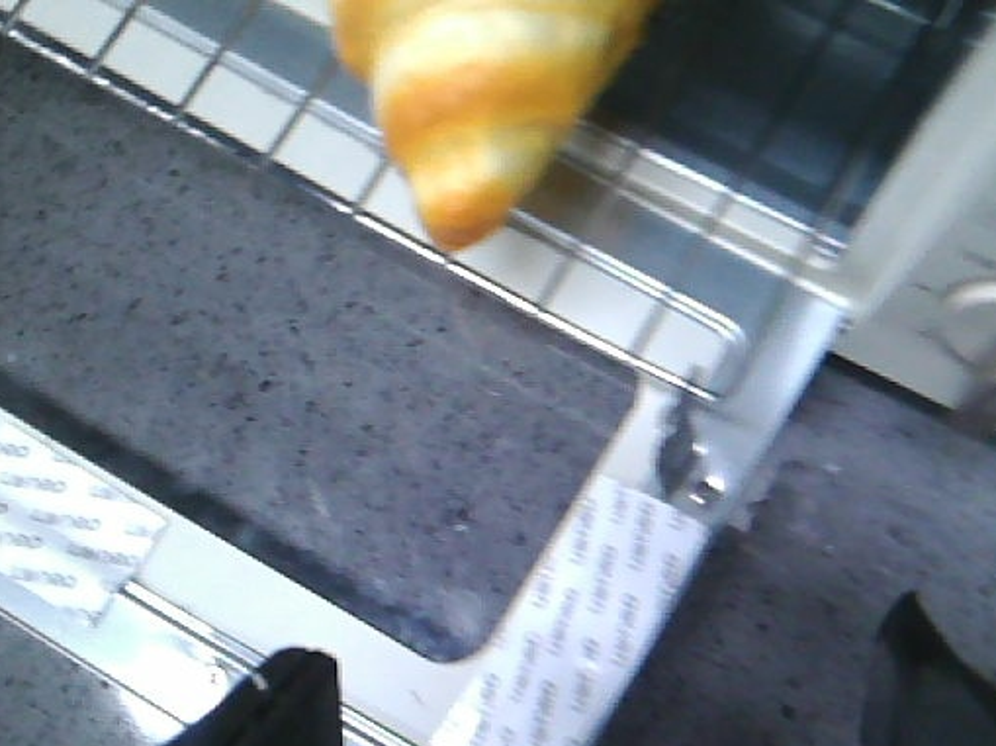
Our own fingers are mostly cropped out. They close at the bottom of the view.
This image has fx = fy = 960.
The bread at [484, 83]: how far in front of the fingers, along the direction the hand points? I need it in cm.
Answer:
9.0 cm
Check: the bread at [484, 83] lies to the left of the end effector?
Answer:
yes
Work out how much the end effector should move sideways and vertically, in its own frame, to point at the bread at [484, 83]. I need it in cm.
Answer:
left by 2.1 cm and up by 7.1 cm
